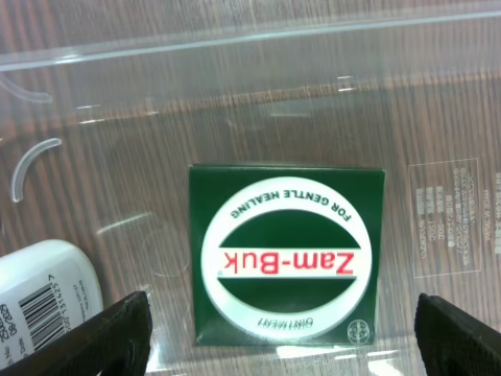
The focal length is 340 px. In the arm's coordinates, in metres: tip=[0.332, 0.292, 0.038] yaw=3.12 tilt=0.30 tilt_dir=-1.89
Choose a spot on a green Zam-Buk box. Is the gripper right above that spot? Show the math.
Green Zam-Buk box: pixel (287, 219)
Where the gripper would land: (287, 283)
Gap right in the image: about 0.000 m
Gap up in the image: about 0.021 m
Image right, in the arm's axes = (cos(yaw), sin(yaw)) = (cos(3.12), sin(3.12)) = (-1.000, 0.022)
Image up, in the arm's axes = (-sin(yaw), cos(yaw)) = (-0.022, -1.000)
Move = gap right * image right + gap up * image up = 0.000 * (-1.000, 0.022) + 0.021 * (-0.022, -1.000) = (0.000, -0.021) m
Goal = tip + move = (0.332, 0.292) + (0.000, -0.021) = (0.332, 0.271) m
Distance to move = sqrt(0.000^2 + (-0.021)^2) = 0.021 m
Lined up (within 0.02 m)? 0.021 >= 0.02, so no
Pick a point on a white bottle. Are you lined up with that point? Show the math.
White bottle: pixel (31, 291)
Where the gripper would land: (287, 283)
Gap right in the image: about -0.083 m
Gap up in the image: about -0.002 m
Image right, in the arm's axes = (cos(yaw), sin(yaw)) = (cos(3.12), sin(3.12)) = (-1.000, 0.022)
Image up, in the arm's axes = (-sin(yaw), cos(yaw)) = (-0.022, -1.000)
Move = gap right * image right + gap up * image up = -0.083 * (-1.000, 0.022) + (-0.002) * (-0.022, -1.000) = (0.083, 0.000) m
Goal = tip + move = (0.332, 0.292) + (0.083, 0.000) = (0.415, 0.292) m
Distance to move = sqrt(0.083^2 + 0.000^2) = 0.083 m
Lined up (within 0.02 m)? 0.083 >= 0.02, so no
